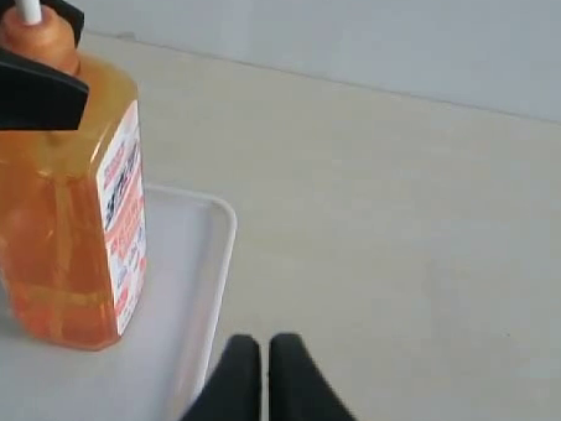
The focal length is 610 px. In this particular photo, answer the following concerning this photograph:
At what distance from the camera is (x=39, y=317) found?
0.408 meters

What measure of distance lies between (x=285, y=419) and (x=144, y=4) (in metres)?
0.629

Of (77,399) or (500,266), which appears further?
(500,266)

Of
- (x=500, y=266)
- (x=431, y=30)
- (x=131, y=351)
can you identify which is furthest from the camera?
(x=431, y=30)

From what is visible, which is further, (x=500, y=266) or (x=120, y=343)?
(x=500, y=266)

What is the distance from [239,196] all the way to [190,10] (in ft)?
0.726

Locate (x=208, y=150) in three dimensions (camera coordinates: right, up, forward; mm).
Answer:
(-70, 58, 593)

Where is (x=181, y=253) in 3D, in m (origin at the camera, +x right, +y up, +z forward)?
(-0.083, -0.036, 0.509)

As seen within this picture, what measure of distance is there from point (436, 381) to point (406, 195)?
0.623ft

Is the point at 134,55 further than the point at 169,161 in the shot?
Yes

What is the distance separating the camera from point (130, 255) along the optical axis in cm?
40.9

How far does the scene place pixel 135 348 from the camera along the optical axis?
17.69 inches

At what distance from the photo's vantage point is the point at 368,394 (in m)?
0.451

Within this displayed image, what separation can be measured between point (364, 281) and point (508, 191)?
195 mm

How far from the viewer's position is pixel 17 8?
27.4 centimetres

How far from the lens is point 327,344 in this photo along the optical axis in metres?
0.473

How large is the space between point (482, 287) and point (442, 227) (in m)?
0.068

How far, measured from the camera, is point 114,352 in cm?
44.5

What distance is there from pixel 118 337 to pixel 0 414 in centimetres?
8.9

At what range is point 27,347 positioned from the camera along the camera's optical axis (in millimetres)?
439

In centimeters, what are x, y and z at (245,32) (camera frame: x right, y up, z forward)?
(-3.7, 19.0, 65.4)

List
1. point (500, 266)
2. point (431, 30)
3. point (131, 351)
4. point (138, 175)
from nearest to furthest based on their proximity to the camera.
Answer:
point (138, 175), point (131, 351), point (500, 266), point (431, 30)

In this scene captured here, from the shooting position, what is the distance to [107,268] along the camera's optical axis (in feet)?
1.200
